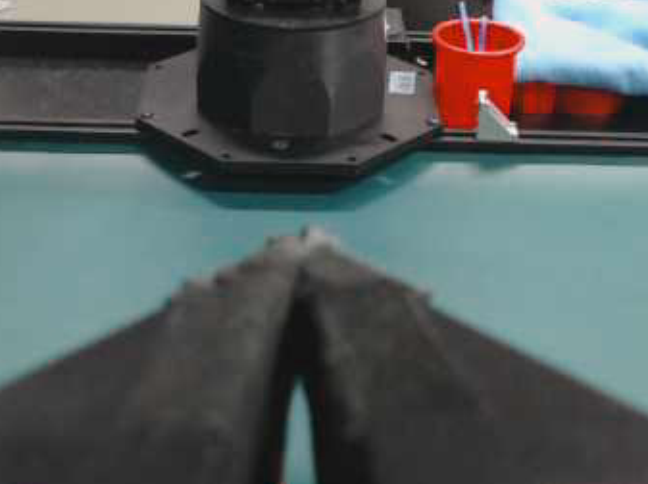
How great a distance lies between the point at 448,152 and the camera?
80.6cm

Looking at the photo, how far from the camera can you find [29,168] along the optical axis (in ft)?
2.51

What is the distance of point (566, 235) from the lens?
2.374 ft

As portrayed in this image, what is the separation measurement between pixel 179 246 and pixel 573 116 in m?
0.32

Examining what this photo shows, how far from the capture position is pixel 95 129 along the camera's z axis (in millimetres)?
787

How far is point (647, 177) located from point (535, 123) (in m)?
0.09

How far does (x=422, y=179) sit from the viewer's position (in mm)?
774

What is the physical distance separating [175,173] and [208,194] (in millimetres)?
34

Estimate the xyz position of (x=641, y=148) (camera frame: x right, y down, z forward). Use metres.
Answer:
(0.208, -0.061, 0.810)

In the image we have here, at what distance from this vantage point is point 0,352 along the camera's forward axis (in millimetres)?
596

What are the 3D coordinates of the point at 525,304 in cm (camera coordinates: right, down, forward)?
(10.7, 3.3, 65.6)

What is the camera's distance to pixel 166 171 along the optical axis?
0.77m

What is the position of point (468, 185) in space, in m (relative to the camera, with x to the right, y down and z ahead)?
(0.090, -0.035, 0.769)

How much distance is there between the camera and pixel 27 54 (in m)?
0.90

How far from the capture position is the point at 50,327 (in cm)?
61.6
